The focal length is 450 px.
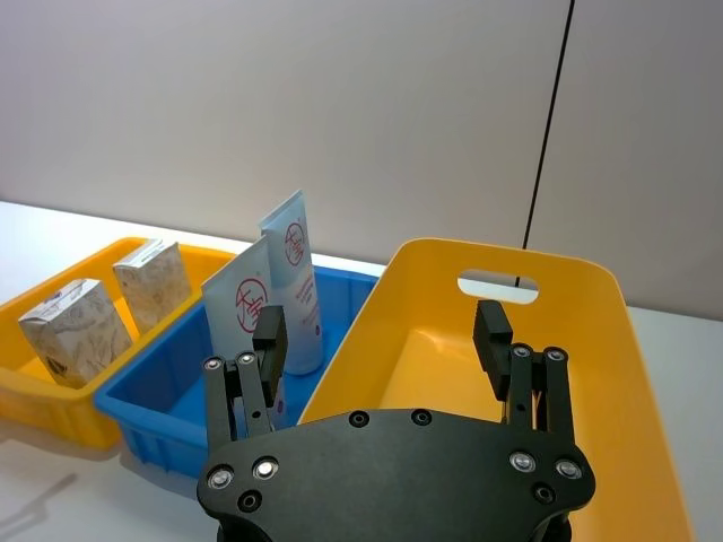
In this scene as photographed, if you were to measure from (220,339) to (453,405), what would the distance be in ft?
0.743

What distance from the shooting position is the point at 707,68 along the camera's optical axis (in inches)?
15.56

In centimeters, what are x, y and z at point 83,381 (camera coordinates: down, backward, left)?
(9.4, -37.0, 23.6)

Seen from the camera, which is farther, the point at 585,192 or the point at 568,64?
the point at 585,192

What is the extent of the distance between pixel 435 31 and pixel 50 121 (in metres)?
0.613

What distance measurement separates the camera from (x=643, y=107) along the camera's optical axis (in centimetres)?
42.6

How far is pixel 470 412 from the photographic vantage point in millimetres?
399

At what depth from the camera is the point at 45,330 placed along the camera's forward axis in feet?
1.123

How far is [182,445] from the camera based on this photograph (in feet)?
0.991

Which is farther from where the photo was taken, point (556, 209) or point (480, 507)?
point (556, 209)

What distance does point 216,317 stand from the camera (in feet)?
0.905

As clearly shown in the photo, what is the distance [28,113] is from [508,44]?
0.722 meters

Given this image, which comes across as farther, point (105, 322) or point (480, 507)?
point (105, 322)

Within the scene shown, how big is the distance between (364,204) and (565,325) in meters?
0.292

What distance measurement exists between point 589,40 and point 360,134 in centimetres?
25.4

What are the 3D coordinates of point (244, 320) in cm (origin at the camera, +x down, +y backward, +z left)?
(3.4, -29.9, 8.0)

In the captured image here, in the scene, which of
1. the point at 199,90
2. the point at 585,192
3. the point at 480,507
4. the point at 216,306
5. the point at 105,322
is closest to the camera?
the point at 480,507

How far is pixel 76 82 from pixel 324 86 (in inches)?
15.42

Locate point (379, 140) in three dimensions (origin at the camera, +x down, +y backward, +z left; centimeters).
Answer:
(-15.4, -53.3, -1.8)

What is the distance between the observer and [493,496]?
0.100 m

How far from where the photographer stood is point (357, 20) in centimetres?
46.8

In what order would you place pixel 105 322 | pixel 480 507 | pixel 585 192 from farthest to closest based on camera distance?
pixel 585 192, pixel 105 322, pixel 480 507

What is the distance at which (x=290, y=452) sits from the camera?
11.4cm
